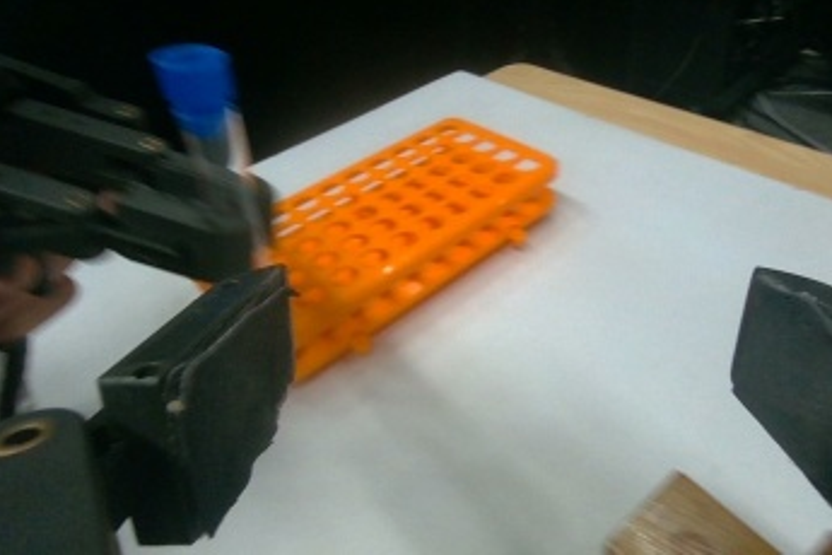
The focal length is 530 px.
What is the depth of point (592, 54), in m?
1.590
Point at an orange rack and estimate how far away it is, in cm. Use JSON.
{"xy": [401, 220], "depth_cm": 34.3}
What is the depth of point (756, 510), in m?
0.232
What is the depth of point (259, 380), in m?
0.078
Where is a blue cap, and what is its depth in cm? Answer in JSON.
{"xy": [191, 66], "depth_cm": 12.6}
